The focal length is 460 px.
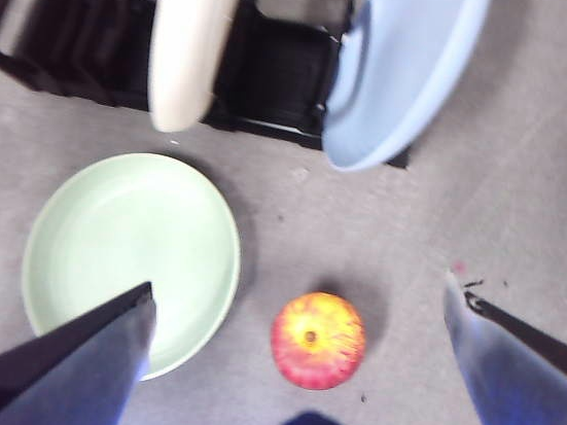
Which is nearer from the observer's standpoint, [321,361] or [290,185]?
[321,361]

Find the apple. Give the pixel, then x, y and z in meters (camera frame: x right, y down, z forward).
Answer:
(318, 339), at (0.025, 0.091, 0.334)

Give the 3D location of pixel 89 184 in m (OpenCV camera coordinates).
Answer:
(-0.182, -0.026, 0.444)

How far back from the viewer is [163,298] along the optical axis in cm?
42.2

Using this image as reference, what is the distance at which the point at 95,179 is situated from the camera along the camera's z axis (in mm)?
443

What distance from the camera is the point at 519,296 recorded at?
1.209 feet

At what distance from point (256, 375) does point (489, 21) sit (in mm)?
379

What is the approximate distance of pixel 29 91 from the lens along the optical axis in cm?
50.0

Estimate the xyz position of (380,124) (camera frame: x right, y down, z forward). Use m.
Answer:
(0.069, -0.064, 0.330)

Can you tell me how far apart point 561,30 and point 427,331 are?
11.50 inches

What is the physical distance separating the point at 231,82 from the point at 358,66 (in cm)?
11.7

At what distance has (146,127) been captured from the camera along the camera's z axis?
0.466m

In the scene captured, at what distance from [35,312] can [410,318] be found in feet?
1.067

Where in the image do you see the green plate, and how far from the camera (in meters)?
(130, 248), 0.441 meters

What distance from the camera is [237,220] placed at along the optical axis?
16.88 inches

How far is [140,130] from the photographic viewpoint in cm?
46.7

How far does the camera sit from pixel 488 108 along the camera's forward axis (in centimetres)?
40.2

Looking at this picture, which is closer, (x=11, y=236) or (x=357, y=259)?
(x=357, y=259)

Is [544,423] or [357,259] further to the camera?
[357,259]
